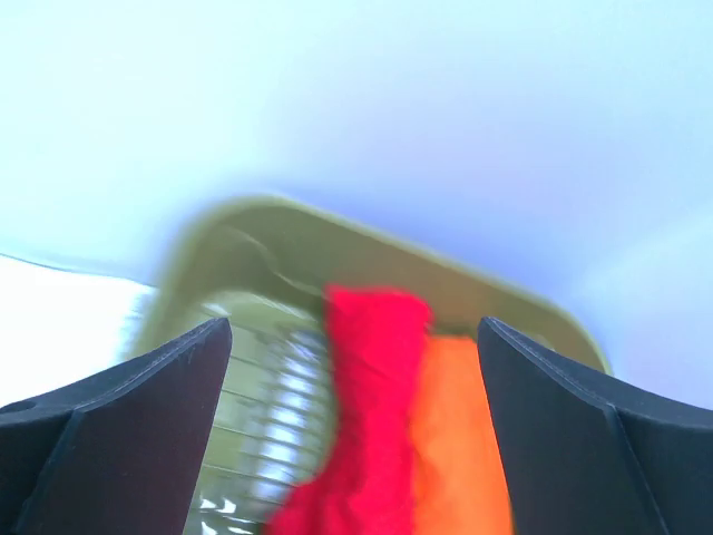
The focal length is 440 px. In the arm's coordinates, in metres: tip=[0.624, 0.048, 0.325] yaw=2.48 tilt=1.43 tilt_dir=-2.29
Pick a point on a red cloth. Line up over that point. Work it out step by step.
Red cloth: at (362, 495)
Going straight down, the gripper lands at: (232, 457)
Error right in the image ≈ 0.093 m
Error up in the image ≈ -0.033 m
Image right, in the arm's axes = (cos(yaw), sin(yaw)) = (cos(2.48), sin(2.48)) = (-0.789, 0.614)
Image up, in the arm's axes = (-sin(yaw), cos(yaw)) = (-0.614, -0.789)
Move = error right × image right + error up × image up = 0.093 × (-0.789, 0.614) + (-0.033) × (-0.614, -0.789) = (-0.053, 0.083) m
Goal = tip + move = (0.624, 0.048) + (-0.053, 0.083) = (0.571, 0.131) m
Distance to move = √((-0.053)² + 0.083²) = 0.098 m
Already lined up (within 0.02 m)? 0.098 ≥ 0.02, so no
